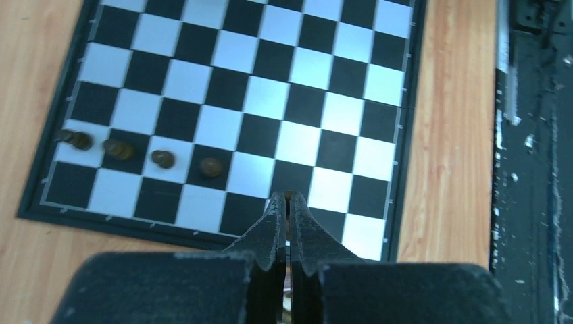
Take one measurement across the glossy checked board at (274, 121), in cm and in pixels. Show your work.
Physical size ≈ 31.2 cm
Edge pixels: (53, 107), (408, 130)
Size in the image = √((408 - 53)² + (130 - 107)²) = 356 px
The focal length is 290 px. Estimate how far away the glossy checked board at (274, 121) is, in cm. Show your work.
Depth = focal length · physical size / size in the image = 290 · 31.2 / 356 = 25.4 cm
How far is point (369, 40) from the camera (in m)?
0.28
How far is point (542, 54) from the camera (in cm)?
32.4
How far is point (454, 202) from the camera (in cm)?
29.3
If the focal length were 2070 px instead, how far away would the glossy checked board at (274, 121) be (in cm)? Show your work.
Depth = focal length · physical size / size in the image = 2070 · 31.2 / 356 = 181.4 cm
